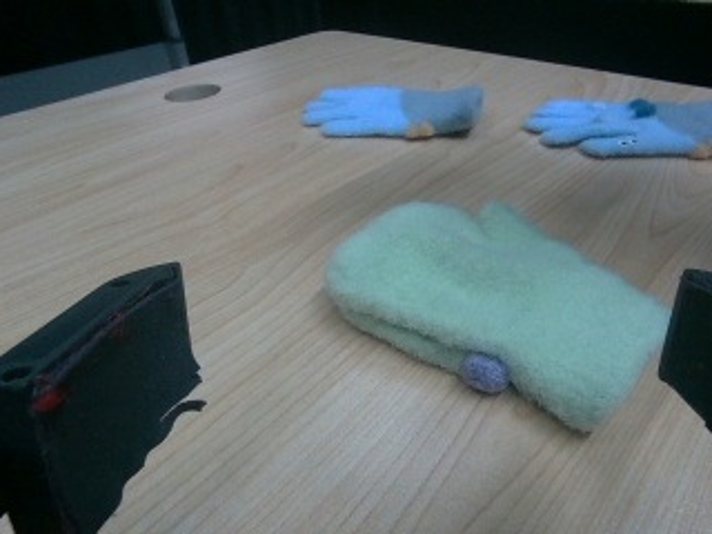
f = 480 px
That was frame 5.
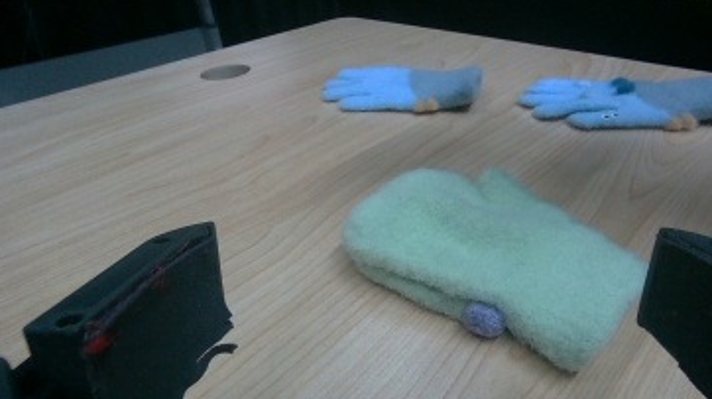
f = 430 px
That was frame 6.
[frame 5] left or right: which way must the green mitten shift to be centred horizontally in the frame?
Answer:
left
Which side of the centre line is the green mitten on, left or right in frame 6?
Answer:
right
